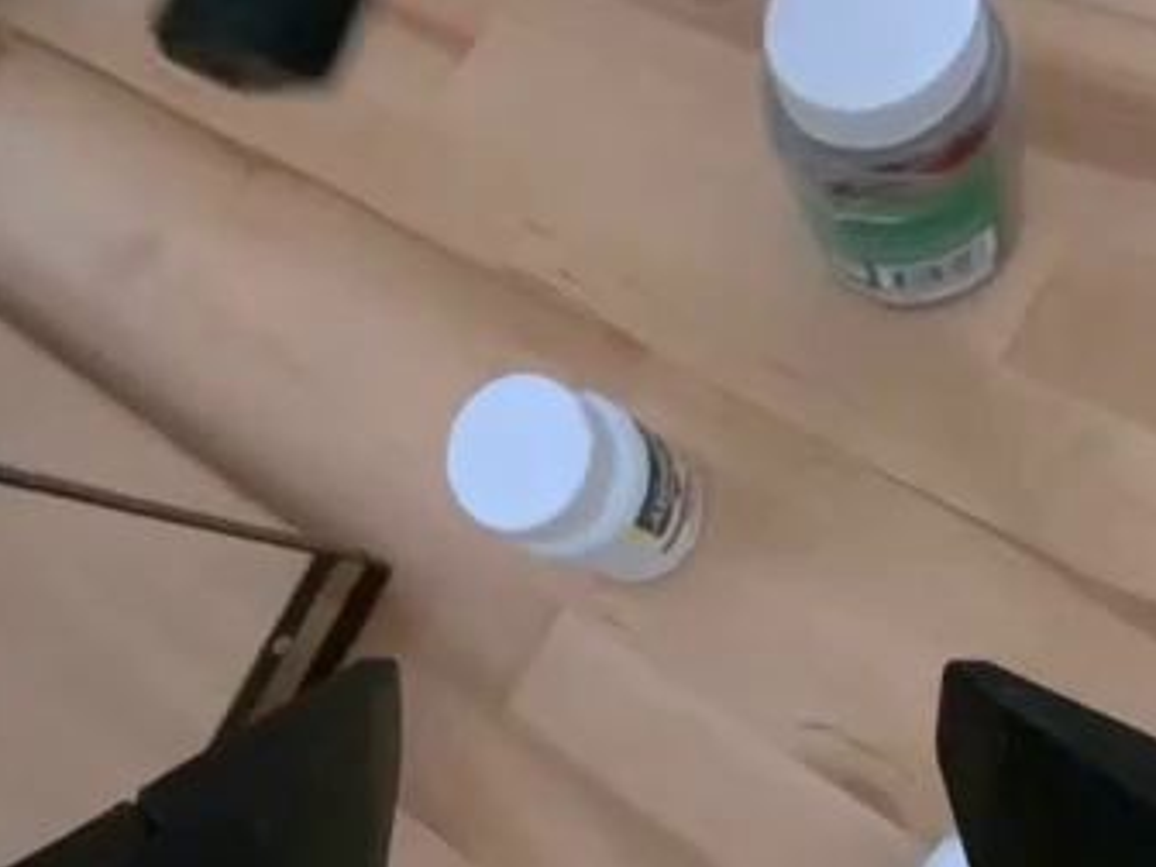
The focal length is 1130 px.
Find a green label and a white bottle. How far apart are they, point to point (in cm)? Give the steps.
Green label: at (910, 228), depth ≈ 30.0 cm
White bottle: at (565, 479), depth ≈ 29.4 cm
Gap across the image ≈ 11.4 cm
Depth gap = 30.0 − 29.4 = 0.6 cm
Total distance = √(gap across the image² + depth gap²) = √(11.4² + 0.6²) = 11.4 cm
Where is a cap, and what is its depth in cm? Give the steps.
Position in the image: (879, 22)
Edge pixels: (770, 57), (985, 11)
Span in pixels = √((985 − 770)² + (57 − 11)²) = 220 px
Physical span ≈ 4.9 cm
Distance from the camera = focal length × physical span ÷ span in pixels = 1130 × 4.9 ÷ 220 = 25.2 cm
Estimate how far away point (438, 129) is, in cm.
44.9
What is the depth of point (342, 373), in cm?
44.5
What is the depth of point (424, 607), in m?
0.411
